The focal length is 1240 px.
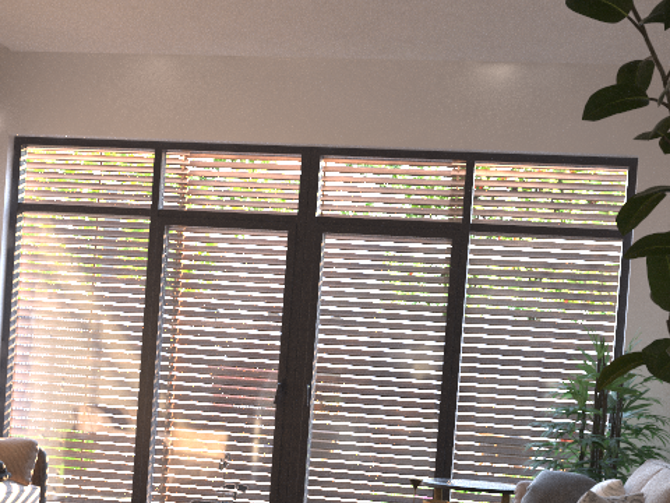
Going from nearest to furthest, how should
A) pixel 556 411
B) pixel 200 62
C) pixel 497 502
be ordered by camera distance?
pixel 556 411
pixel 497 502
pixel 200 62

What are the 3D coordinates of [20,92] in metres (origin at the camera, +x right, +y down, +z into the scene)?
(-2.33, -1.16, 9.38)

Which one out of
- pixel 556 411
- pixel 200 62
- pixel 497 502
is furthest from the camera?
pixel 200 62

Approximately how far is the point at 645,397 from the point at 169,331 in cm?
348

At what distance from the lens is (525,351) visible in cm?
869

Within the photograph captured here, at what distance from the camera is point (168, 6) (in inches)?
306

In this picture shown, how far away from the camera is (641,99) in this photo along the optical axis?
3.10 meters

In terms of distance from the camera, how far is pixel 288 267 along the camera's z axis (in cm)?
898

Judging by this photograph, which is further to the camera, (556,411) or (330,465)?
(330,465)

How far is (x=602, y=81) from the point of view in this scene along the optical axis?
8.66 meters

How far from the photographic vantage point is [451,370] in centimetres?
869

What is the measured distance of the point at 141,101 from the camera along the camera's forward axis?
9.21 metres

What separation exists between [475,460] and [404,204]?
1889mm

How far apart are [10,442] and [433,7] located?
3684mm

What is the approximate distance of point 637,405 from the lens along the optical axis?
25.5 ft

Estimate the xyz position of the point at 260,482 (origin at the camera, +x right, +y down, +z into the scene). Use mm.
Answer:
(-546, 1678, 8889)

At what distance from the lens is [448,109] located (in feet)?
28.9

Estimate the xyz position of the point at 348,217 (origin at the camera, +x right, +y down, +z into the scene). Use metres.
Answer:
(0.09, -0.24, 9.03)

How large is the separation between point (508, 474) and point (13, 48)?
460 centimetres

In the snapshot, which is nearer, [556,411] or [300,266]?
[556,411]

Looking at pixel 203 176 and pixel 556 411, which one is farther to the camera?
pixel 203 176

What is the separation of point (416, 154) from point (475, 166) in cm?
42

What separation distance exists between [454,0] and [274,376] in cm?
307
